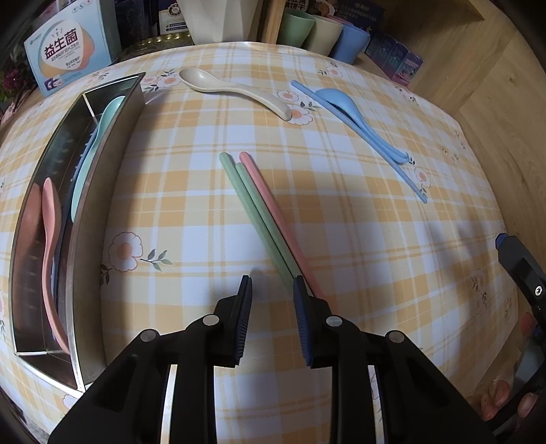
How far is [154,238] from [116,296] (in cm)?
5.2

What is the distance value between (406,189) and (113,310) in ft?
0.962

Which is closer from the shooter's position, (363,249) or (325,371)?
(325,371)

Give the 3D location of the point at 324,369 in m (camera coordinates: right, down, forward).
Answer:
(0.036, 0.098, 0.117)

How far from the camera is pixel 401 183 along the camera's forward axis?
0.197m

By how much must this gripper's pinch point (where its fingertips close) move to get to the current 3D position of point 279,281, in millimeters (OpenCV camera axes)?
(6, 2, 6)

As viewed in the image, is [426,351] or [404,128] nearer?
[426,351]

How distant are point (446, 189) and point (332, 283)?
0.239 m

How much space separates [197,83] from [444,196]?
1.128ft

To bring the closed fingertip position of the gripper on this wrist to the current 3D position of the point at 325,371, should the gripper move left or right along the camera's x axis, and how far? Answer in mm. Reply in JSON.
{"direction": "right", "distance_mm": 37}

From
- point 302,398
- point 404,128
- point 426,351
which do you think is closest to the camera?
point 302,398

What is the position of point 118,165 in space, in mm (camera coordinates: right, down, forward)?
(-135, -54, 144)

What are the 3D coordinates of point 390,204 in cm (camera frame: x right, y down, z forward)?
(11.6, -2.2, 18.1)

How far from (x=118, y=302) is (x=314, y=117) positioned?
254 millimetres

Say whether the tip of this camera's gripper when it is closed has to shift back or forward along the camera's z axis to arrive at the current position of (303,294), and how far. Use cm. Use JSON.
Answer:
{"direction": "back", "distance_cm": 3.4}

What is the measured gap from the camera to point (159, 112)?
0.179 meters

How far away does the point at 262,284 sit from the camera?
0.439 feet

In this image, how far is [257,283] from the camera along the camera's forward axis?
0.134 metres

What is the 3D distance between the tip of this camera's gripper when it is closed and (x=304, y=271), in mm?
25

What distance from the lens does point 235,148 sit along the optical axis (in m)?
0.173

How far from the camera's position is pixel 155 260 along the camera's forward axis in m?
0.127

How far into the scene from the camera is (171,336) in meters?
0.072

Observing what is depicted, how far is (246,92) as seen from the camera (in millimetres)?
187

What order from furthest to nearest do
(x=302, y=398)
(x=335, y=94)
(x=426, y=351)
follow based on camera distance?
1. (x=335, y=94)
2. (x=426, y=351)
3. (x=302, y=398)

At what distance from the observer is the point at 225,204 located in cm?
15.2

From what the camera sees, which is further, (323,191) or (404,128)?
(404,128)

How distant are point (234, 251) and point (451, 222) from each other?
0.264 metres
